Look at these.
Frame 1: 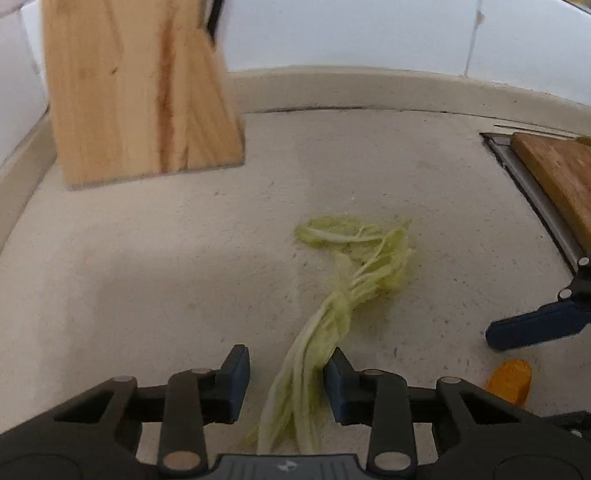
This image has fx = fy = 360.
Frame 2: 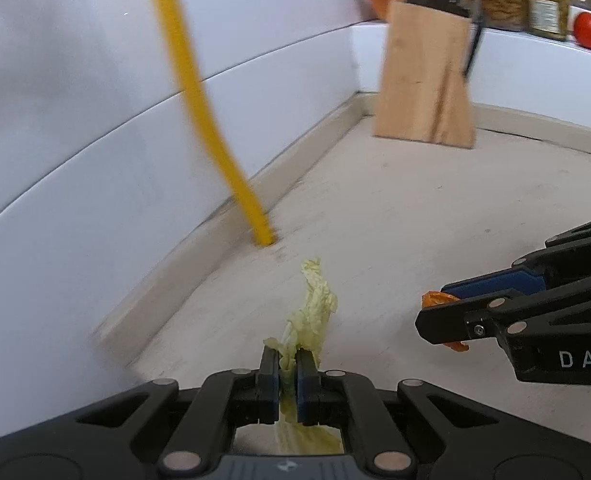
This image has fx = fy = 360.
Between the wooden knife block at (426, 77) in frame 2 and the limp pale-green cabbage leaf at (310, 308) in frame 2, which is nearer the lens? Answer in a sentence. Of the limp pale-green cabbage leaf at (310, 308) in frame 2 and the wooden knife block at (426, 77) in frame 2, the lower depth value goes to the limp pale-green cabbage leaf.
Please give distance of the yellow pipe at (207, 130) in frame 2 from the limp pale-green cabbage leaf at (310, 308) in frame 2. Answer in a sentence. The yellow pipe at (207, 130) in frame 2 and the limp pale-green cabbage leaf at (310, 308) in frame 2 are 21.7 cm apart.
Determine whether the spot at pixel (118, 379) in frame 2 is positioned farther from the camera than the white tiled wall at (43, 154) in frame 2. yes
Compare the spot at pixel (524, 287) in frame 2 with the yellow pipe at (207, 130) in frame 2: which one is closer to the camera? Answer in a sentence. When the spot at pixel (524, 287) in frame 2 and the yellow pipe at (207, 130) in frame 2 are compared by distance to the camera, the closer is the spot at pixel (524, 287) in frame 2.
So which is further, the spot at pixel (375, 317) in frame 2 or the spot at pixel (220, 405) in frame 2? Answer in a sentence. Seen from the camera, of the spot at pixel (375, 317) in frame 2 and the spot at pixel (220, 405) in frame 2 the further one is the spot at pixel (375, 317) in frame 2.
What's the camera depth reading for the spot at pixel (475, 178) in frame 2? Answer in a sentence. The spot at pixel (475, 178) in frame 2 is at a depth of 41.7 cm.
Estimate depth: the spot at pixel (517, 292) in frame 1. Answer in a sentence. In camera coordinates, the spot at pixel (517, 292) in frame 1 has a depth of 19.7 cm.
